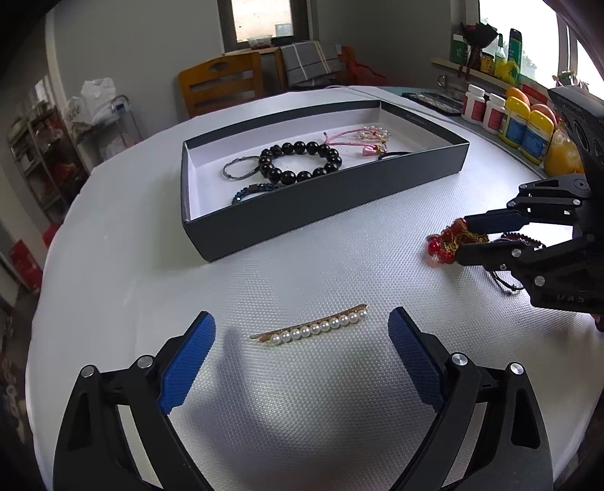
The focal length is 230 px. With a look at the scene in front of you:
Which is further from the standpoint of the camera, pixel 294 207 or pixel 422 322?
pixel 294 207

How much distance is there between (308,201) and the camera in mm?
161

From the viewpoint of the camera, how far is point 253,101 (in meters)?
0.47

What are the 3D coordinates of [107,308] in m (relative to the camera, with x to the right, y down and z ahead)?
(-0.162, 0.049, 0.139)

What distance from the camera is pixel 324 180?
0.15 metres

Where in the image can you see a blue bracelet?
[256,190]

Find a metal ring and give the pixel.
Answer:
[239, 168]

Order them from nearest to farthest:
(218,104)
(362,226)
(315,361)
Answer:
(315,361), (362,226), (218,104)

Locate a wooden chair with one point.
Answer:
(221, 85)

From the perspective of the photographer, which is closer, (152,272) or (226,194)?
(152,272)

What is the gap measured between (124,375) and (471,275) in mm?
205

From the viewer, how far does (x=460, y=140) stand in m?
0.20

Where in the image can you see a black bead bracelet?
(299, 162)

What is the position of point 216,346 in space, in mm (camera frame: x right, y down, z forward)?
(-50, 57, 122)

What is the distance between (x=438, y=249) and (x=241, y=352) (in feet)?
0.48

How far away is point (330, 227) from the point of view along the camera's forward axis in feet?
0.58

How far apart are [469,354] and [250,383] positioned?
0.423ft

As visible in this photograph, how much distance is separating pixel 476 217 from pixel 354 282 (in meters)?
0.11

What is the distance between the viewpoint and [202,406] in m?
0.10

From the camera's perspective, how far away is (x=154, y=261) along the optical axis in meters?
0.17

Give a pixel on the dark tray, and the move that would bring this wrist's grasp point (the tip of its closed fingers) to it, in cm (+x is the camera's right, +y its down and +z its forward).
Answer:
[321, 199], offset (1.4, -7.1, 3.5)

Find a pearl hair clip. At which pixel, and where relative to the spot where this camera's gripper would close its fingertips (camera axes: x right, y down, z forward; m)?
(310, 329), offset (0.005, 0.009, -0.007)

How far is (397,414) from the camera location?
9.0cm
